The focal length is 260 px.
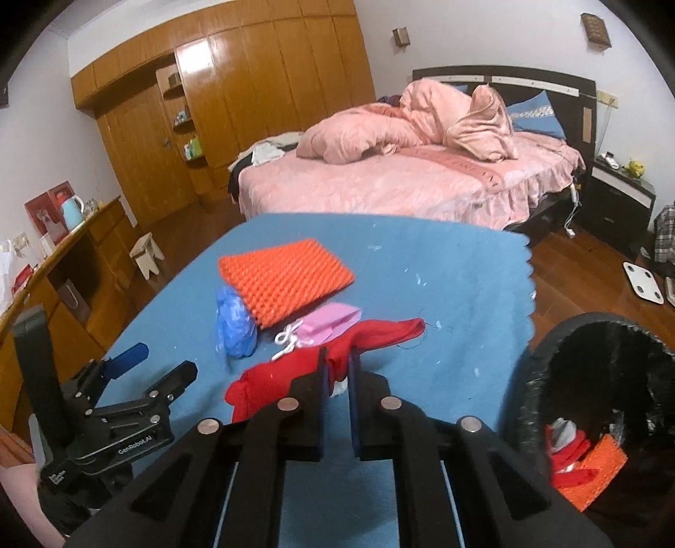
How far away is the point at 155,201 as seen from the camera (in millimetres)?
2711

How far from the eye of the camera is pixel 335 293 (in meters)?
0.32

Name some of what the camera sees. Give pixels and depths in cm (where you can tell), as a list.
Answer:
- blue felt-covered table (443, 295): 28.1 cm
- limp red cloth (271, 379)
- black-lined waste bin (549, 358): 16.4 cm

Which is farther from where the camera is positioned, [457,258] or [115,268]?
[115,268]

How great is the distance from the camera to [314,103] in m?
2.61

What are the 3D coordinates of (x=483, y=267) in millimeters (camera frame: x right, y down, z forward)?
(192, -27, 304)

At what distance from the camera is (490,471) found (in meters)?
0.04

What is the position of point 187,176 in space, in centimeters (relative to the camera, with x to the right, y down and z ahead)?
(-197.6, -146.2, 275.8)

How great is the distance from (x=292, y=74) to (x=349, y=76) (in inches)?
30.33

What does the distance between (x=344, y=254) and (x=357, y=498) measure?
0.31 m

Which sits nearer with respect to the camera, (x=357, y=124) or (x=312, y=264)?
(x=312, y=264)

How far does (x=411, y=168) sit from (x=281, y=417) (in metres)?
0.90

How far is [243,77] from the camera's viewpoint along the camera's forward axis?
2.04 meters

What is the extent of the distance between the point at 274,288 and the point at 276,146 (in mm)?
1597

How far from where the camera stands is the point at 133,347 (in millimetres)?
196

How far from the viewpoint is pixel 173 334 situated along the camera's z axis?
32.3 cm

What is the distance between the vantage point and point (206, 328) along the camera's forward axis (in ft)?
1.04
